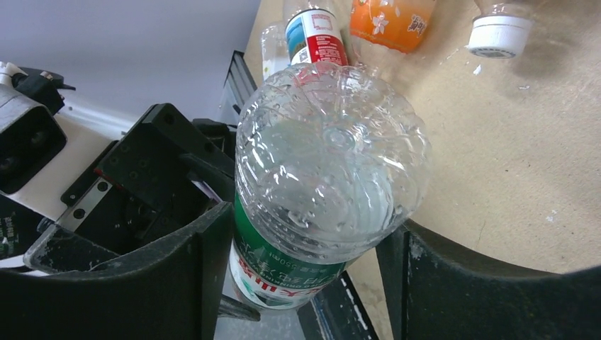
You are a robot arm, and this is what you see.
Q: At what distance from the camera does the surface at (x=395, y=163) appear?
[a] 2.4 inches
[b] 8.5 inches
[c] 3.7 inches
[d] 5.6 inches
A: c
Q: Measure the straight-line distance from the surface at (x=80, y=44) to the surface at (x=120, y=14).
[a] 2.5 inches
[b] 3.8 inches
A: b
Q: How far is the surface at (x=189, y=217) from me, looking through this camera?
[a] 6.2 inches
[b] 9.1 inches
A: b
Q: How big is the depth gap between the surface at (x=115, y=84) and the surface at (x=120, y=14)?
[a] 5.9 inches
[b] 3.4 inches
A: b
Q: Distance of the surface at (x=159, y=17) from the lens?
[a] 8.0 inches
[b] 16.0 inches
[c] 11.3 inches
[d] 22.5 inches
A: d
